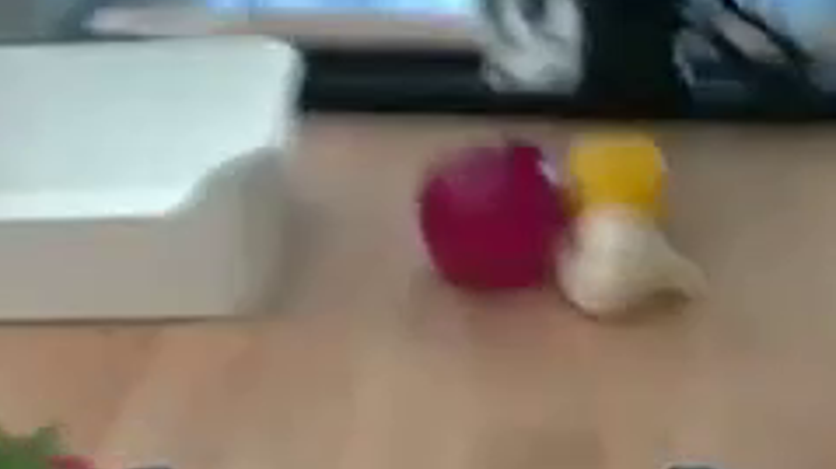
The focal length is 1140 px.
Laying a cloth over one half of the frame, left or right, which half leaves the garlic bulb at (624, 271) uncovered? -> Left.
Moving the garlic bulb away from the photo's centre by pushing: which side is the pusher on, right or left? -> Left.
